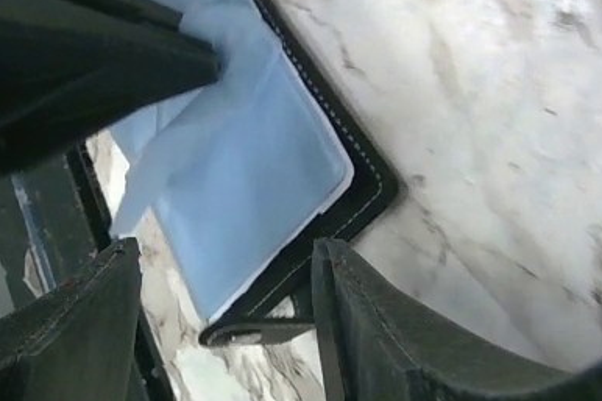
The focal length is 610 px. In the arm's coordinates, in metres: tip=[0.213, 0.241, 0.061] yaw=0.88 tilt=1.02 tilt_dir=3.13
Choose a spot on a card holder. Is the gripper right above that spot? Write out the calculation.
Card holder: at (262, 169)
Spot straight below the gripper: (336, 224)
Error right in the picture ≈ -0.031 m
Error up in the picture ≈ 0.014 m
Picture right, in the arm's axes = (cos(yaw), sin(yaw)) = (cos(0.88), sin(0.88)) = (0.637, 0.771)
Picture up, in the arm's axes = (-sin(yaw), cos(yaw)) = (-0.771, 0.637)
Move = error right × picture right + error up × picture up = -0.031 × (0.637, 0.771) + 0.014 × (-0.771, 0.637) = (-0.031, -0.015) m
Target = tip + move = (0.213, 0.241) + (-0.031, -0.015) = (0.182, 0.226) m
Distance to move = √((-0.031)² + (-0.015)²) = 0.034 m
Lined up (within 0.02 m)? 0.034 ≥ 0.02, so no
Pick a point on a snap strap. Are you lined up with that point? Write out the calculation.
Snap strap: at (254, 328)
Spot straight below the gripper: (336, 224)
Error right in the picture ≈ -0.026 m
Error up in the picture ≈ -0.036 m
Picture right, in the arm's axes = (cos(yaw), sin(yaw)) = (cos(0.88), sin(0.88)) = (0.637, 0.771)
Picture up, in the arm's axes = (-sin(yaw), cos(yaw)) = (-0.771, 0.637)
Move = error right × picture right + error up × picture up = -0.026 × (0.637, 0.771) + (-0.036) × (-0.771, 0.637) = (0.011, -0.043) m
Target = tip + move = (0.213, 0.241) + (0.011, -0.043) = (0.224, 0.198) m
Distance to move = √(0.011² + (-0.043)²) = 0.044 m
Lined up (within 0.02 m)? 0.044 ≥ 0.02, so no
